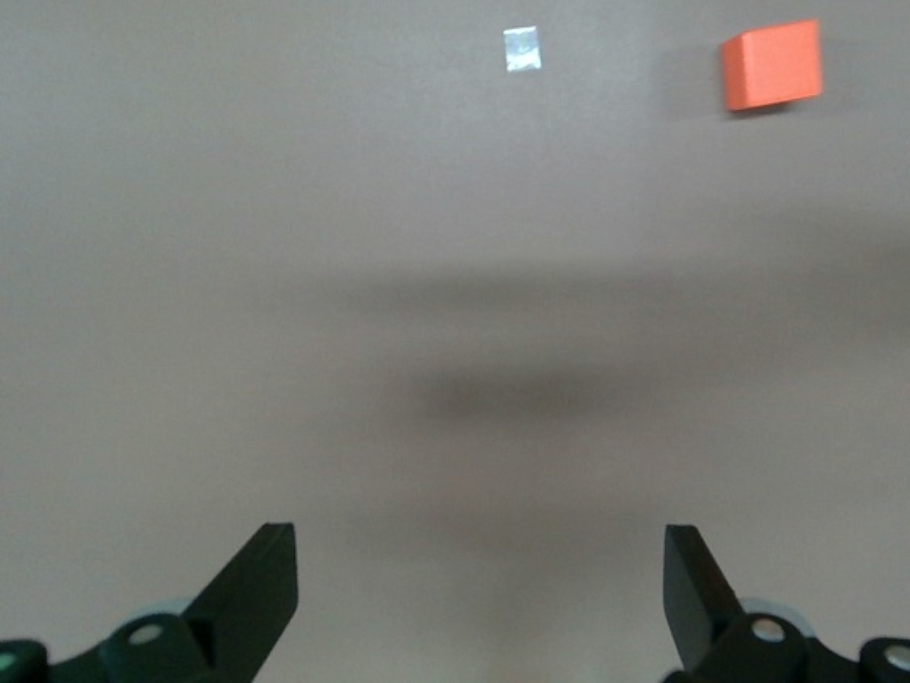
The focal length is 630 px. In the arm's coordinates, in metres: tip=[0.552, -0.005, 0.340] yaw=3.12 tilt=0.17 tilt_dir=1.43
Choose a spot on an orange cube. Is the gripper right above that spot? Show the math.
Orange cube: pixel (772, 67)
Spot straight below the gripper: (516, 271)
Gap right in the picture ≈ 0.176 m
Gap up in the picture ≈ 0.147 m
Picture right, in the arm's axes = (cos(yaw), sin(yaw)) = (cos(3.12), sin(3.12)) = (-1.000, 0.022)
Picture up, in the arm's axes = (-sin(yaw), cos(yaw)) = (-0.022, -1.000)
Move = gap right · picture right + gap up · picture up = 0.176 · (-1.000, 0.022) + 0.147 · (-0.022, -1.000) = (-0.179, -0.143) m
New position = tip + move = (0.552, -0.005) + (-0.179, -0.143) = (0.373, -0.148) m
Distance to move = √((-0.179)² + (-0.143)²) = 0.229 m
Lined up (within 0.02 m)? 0.229 ≥ 0.02, so no
